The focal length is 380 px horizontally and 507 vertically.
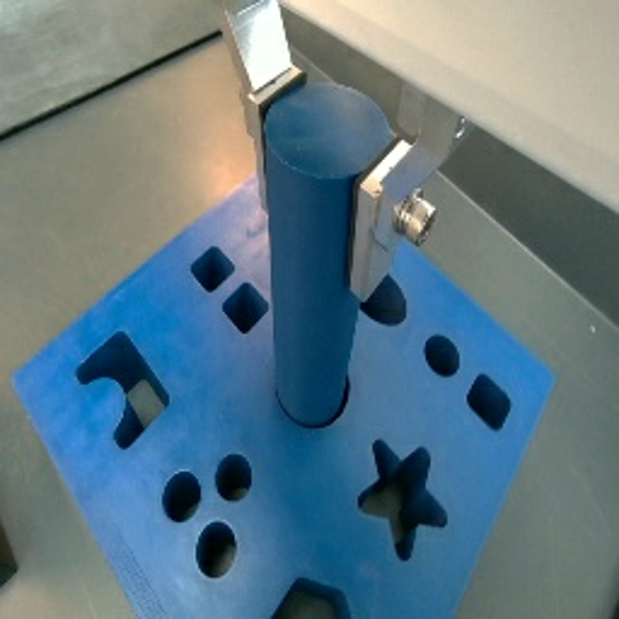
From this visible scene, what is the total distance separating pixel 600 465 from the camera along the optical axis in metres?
0.263

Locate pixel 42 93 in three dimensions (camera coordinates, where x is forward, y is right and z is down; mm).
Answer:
(375, -261, -163)

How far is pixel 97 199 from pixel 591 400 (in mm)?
429

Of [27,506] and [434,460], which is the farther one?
[27,506]

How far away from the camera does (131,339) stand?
22.5 centimetres

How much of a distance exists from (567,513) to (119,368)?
30.2cm

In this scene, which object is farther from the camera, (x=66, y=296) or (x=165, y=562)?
(x=66, y=296)

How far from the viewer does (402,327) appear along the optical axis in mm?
241

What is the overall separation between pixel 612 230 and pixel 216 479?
330 mm

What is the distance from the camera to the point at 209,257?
0.261 metres

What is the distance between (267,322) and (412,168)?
0.143m

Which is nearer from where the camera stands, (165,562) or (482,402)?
(165,562)

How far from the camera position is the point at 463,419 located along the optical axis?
0.712 feet

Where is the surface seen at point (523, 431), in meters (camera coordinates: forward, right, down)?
(0.217, 0.128, 0.053)

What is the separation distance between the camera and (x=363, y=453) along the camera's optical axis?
0.205m

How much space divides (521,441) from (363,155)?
6.80 inches

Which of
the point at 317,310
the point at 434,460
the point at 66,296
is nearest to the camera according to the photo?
the point at 317,310

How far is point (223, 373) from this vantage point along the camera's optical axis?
219 millimetres

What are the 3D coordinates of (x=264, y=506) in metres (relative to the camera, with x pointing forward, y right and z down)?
(0.190, -0.019, 0.075)

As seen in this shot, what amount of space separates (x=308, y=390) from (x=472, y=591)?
0.485 ft

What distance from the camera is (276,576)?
17.6 cm

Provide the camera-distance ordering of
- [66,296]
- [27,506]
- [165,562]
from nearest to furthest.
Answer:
[165,562]
[27,506]
[66,296]

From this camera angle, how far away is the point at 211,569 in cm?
21.0
